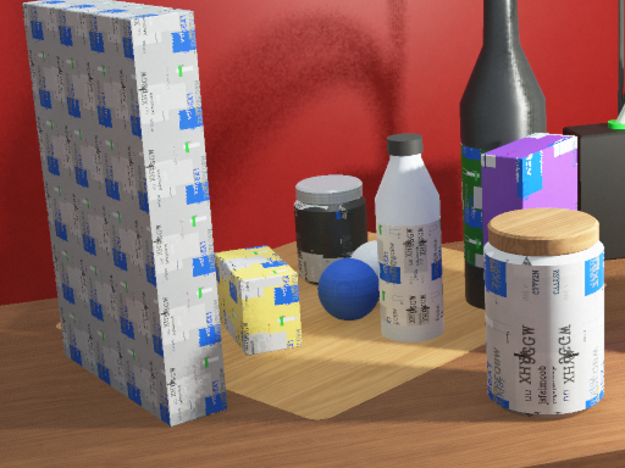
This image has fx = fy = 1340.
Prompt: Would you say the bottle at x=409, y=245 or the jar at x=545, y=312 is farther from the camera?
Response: Checking the bottle at x=409, y=245 against the jar at x=545, y=312, the farther from the camera turns out to be the bottle.

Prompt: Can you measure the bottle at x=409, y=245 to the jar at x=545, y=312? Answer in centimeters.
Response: From the bottle at x=409, y=245 to the jar at x=545, y=312 it is 19.5 centimetres.

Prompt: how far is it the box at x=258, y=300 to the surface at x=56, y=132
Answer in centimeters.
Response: In the real scene, the box at x=258, y=300 and the surface at x=56, y=132 are separated by 22.0 centimetres, point to point.

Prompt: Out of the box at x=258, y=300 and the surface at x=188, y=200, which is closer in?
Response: Of the two, the box at x=258, y=300 and the surface at x=188, y=200, the one nearest the camera is the surface at x=188, y=200.

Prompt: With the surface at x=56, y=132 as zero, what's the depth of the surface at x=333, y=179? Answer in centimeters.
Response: From the viewpoint, the surface at x=333, y=179 is farther than the surface at x=56, y=132 by approximately 24.0 centimetres.

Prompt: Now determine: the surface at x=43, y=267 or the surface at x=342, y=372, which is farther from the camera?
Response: Of the surface at x=43, y=267 and the surface at x=342, y=372, the one sitting further away is the surface at x=43, y=267.

